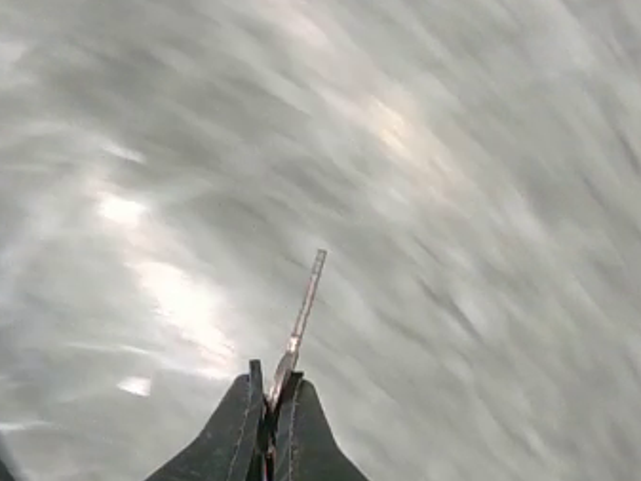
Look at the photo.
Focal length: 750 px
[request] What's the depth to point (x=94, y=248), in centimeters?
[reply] 34.6 cm
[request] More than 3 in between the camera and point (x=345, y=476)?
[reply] yes
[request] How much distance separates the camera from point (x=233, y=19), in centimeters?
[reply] 35.0 cm
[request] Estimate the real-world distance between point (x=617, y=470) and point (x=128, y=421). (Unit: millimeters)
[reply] 206 mm
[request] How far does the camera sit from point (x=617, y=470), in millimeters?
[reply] 284 mm
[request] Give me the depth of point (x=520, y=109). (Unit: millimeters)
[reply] 316 mm
